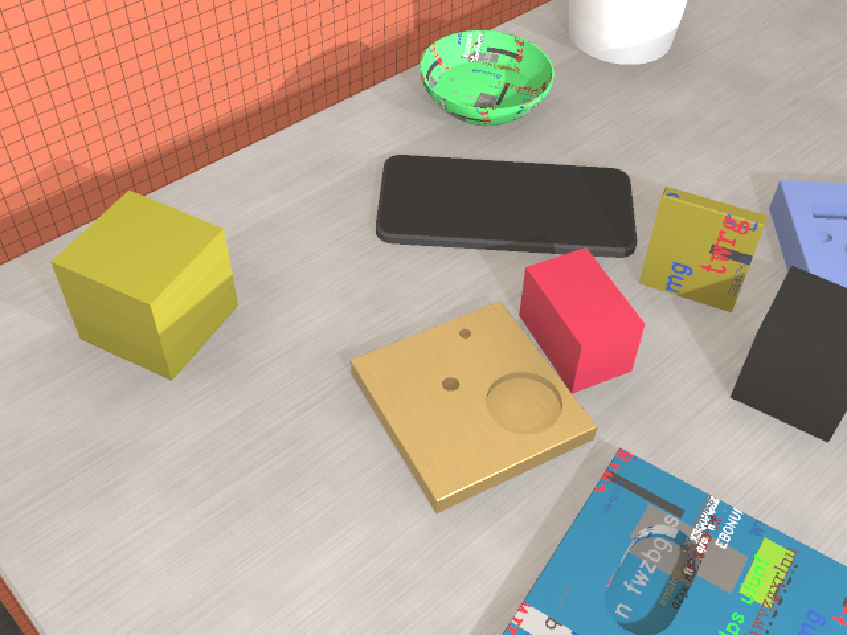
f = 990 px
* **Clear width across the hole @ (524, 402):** 3.8 centimeters
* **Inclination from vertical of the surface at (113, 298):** 0 deg
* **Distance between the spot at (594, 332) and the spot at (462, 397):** 7.3 centimeters
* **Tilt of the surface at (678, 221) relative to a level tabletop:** 90 deg
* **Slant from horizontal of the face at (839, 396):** 90 deg
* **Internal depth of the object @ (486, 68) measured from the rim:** 1.9 centimeters
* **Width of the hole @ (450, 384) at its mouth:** 0.9 centimeters
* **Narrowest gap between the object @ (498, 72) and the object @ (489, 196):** 3.2 centimeters
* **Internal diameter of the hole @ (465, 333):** 0.6 centimeters
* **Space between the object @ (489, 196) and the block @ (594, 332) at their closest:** 3.1 centimeters
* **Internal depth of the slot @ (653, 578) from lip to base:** 1.2 centimeters
